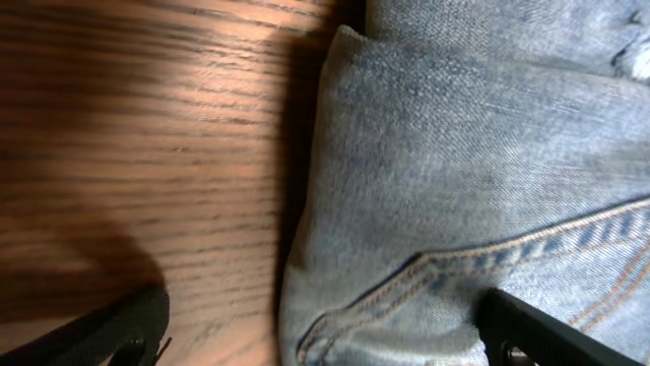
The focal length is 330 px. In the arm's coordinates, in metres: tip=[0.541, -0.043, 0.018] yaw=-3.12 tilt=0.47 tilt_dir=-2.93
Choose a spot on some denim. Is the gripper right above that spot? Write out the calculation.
Denim: at (479, 189)
Spot straight below the gripper: (309, 280)
Error right in the picture ≈ 0.049 m
Error up in the picture ≈ 0.029 m
Picture right, in the arm's axes = (cos(yaw), sin(yaw)) = (cos(-3.12), sin(-3.12)) = (-1.000, -0.022)
Picture up, in the arm's axes = (-sin(yaw), cos(yaw)) = (0.022, -1.000)
Move = error right × picture right + error up × picture up = 0.049 × (-1.000, -0.022) + 0.029 × (0.022, -1.000) = (-0.048, -0.030) m
Goal = tip + move = (0.541, -0.043) + (-0.048, -0.030) = (0.493, -0.073) m
Length of the move = √((-0.048)² + (-0.030)²) = 0.057 m
Lined up (within 0.02 m)? 0.057 ≥ 0.02, so no
